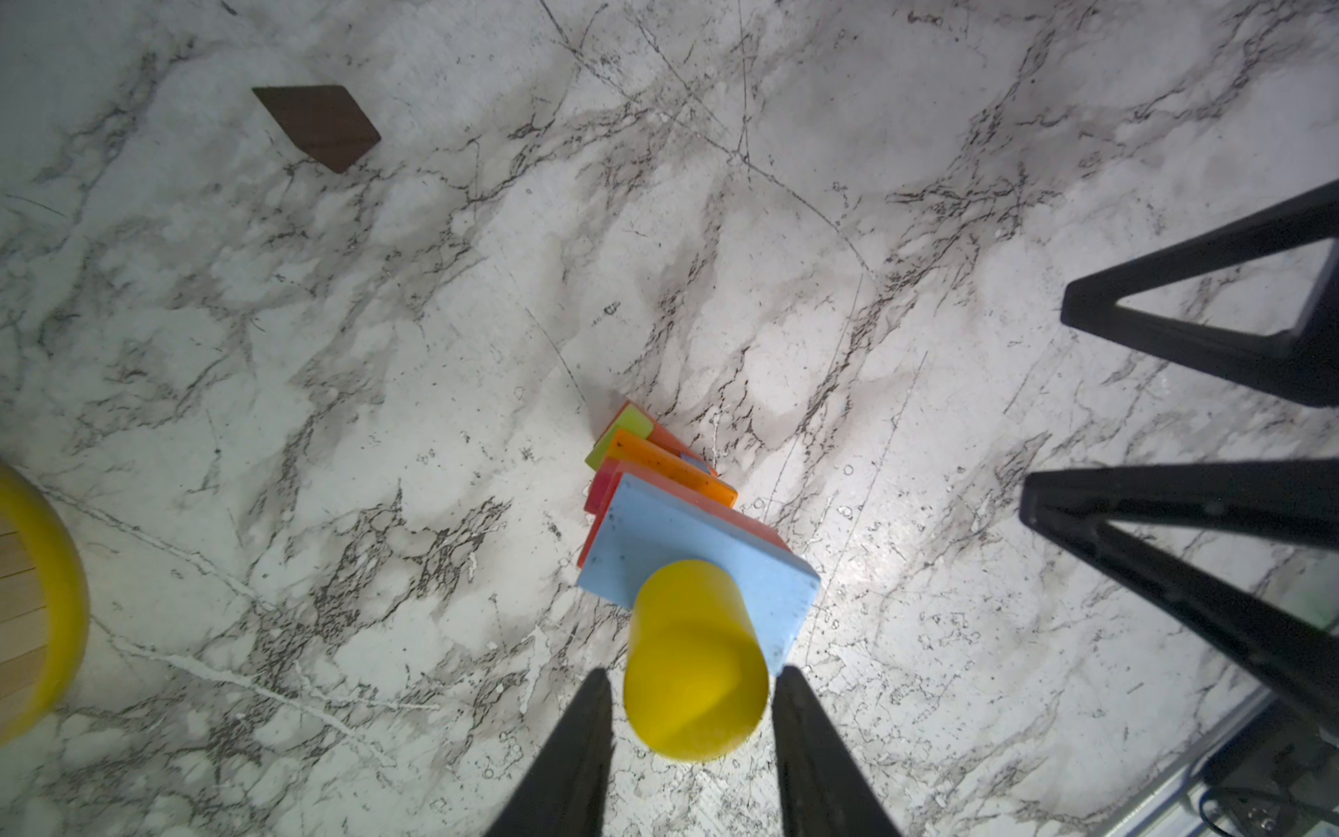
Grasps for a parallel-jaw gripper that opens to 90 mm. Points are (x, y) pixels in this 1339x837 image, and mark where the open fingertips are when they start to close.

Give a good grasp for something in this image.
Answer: [[257, 80], [390, 178]]

